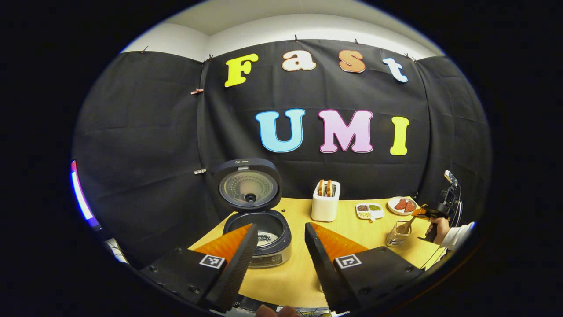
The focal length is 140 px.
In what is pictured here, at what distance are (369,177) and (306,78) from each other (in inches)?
33.98

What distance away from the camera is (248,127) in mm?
945

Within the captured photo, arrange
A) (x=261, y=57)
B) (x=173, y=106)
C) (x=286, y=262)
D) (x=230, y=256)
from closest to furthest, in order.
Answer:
(x=230, y=256) → (x=286, y=262) → (x=173, y=106) → (x=261, y=57)

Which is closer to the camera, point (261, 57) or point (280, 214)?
point (280, 214)

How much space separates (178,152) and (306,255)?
3.327 feet

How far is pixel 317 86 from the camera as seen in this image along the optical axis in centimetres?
78.4

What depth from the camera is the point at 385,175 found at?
0.807 m

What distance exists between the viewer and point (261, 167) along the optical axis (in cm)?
40.8

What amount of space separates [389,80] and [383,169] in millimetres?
732

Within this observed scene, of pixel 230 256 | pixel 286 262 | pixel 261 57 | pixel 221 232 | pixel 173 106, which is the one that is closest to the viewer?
pixel 230 256

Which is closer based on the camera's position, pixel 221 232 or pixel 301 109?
pixel 221 232

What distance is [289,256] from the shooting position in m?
0.364

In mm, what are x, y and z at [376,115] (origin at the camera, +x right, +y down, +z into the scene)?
(581, -333, 728)

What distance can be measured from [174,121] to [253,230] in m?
1.043

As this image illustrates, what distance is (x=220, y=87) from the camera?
0.926 meters

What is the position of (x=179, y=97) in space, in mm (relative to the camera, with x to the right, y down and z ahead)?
(-803, -551, 743)

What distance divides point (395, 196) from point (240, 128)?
1.309 m

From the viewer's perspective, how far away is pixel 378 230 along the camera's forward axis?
0.473 m

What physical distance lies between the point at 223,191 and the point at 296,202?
1.767 ft

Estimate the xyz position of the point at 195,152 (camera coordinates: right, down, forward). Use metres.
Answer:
(-0.691, -0.073, 0.930)

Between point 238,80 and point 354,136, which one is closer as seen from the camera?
point 354,136

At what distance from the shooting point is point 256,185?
0.467 meters

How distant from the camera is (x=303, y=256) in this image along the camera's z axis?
41.8 centimetres
